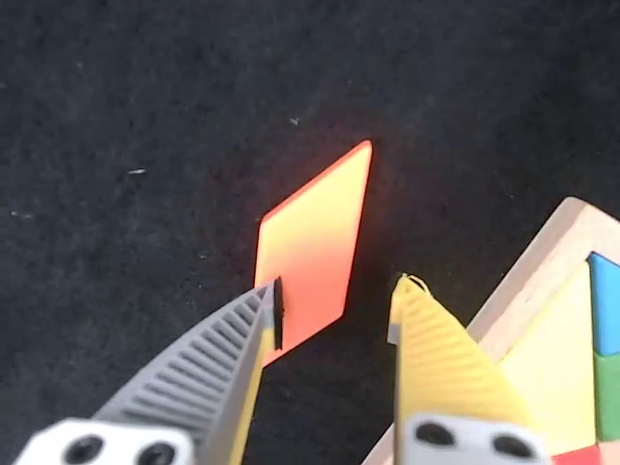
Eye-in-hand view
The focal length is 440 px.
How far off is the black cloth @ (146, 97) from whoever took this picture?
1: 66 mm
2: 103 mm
2

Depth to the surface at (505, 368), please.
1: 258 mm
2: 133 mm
2

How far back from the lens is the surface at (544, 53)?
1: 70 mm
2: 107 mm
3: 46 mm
2

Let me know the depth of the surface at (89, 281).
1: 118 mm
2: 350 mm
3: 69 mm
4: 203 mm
1

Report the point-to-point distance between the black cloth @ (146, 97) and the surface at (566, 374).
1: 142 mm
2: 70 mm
1

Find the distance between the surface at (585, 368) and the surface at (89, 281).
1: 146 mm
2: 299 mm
1

